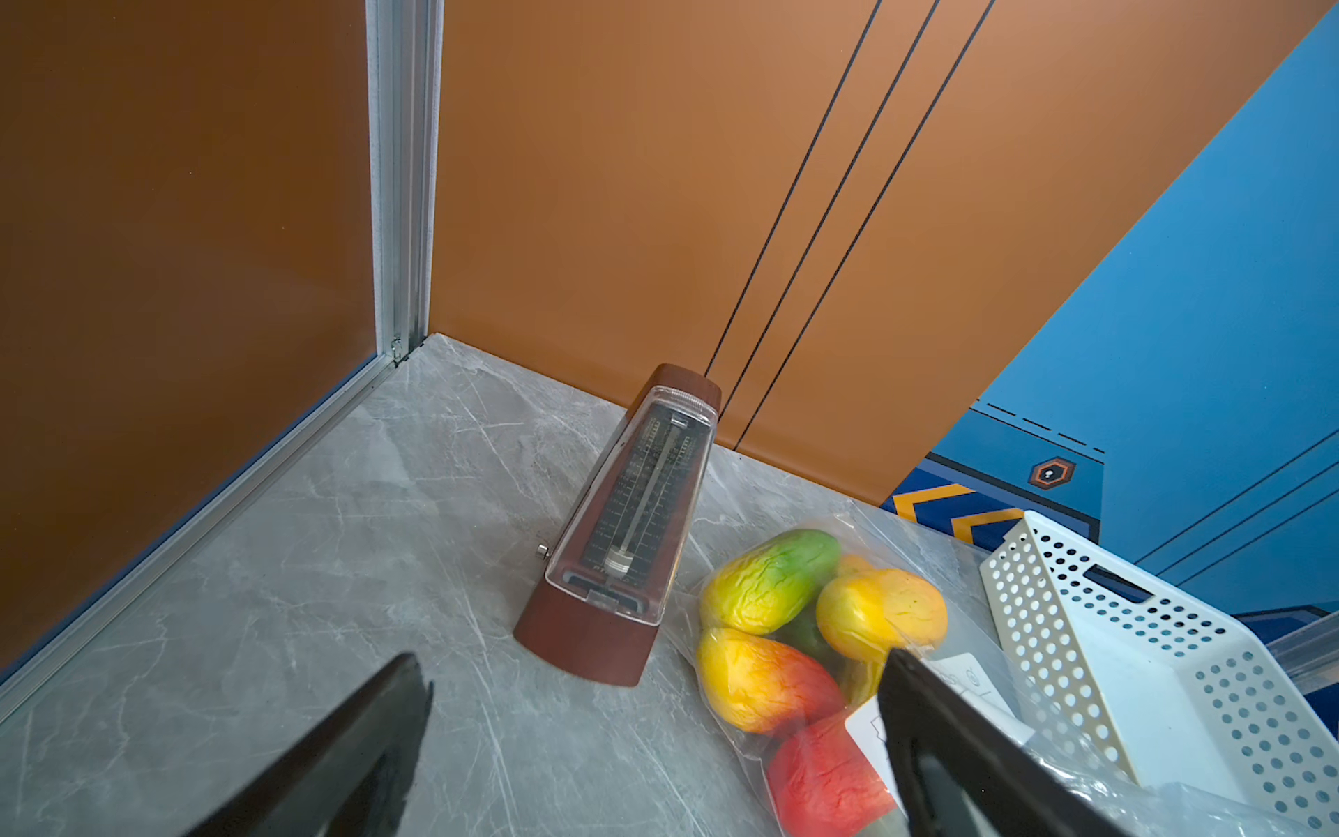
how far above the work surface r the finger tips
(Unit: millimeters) 236 mm
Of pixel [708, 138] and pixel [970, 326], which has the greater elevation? pixel [708, 138]
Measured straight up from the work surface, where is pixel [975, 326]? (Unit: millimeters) 214 mm
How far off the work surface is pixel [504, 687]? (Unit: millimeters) 0 mm
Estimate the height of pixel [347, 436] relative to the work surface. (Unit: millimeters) 0 mm
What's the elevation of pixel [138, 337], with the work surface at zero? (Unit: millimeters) 104 mm
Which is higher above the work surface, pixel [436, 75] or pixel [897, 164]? pixel [897, 164]
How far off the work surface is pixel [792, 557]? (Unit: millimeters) 76 mm
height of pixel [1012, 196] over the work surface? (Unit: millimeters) 318 mm
